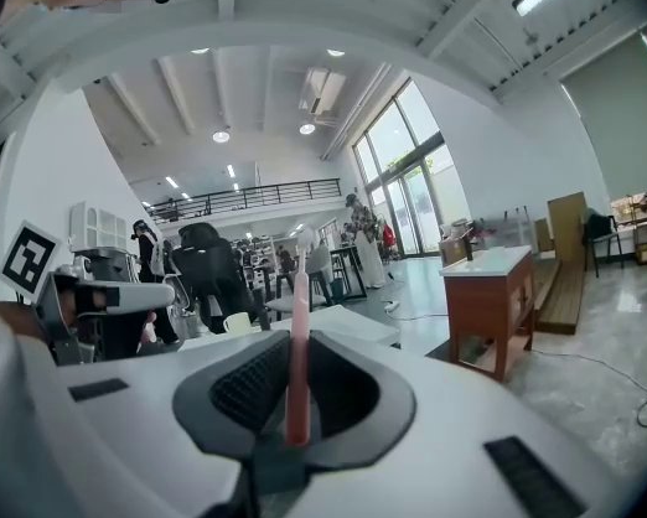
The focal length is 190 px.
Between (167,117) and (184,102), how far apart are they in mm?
857

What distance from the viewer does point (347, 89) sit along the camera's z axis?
14.109 ft

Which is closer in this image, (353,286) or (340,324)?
(340,324)

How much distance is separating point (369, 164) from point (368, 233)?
3.966m

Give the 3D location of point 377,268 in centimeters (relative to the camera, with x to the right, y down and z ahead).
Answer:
(88.4, 15.9, 303.1)

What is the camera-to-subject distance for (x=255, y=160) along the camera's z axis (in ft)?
18.924

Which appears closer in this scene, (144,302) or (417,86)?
(144,302)

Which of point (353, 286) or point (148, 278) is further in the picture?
point (353, 286)

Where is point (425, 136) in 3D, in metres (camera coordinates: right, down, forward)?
(2.493, -2.797, 3.606)

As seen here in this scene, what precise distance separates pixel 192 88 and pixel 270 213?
15.158 ft

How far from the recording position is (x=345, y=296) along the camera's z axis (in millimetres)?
2724

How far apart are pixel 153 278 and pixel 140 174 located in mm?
6243

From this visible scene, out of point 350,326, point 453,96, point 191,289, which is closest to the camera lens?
point 350,326

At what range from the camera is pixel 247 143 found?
5.401 m

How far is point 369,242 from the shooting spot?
298.5 cm

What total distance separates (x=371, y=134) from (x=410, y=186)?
2281mm

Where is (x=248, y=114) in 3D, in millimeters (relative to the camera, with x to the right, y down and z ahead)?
(-2337, -4625, 4621)

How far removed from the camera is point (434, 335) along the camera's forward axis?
1243 millimetres

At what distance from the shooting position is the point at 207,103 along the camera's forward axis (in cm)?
377.1

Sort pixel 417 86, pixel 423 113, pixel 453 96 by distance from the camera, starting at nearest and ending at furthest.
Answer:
pixel 453 96
pixel 417 86
pixel 423 113

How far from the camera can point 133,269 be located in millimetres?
1060

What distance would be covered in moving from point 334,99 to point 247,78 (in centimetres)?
259.8

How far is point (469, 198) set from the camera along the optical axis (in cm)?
300.6
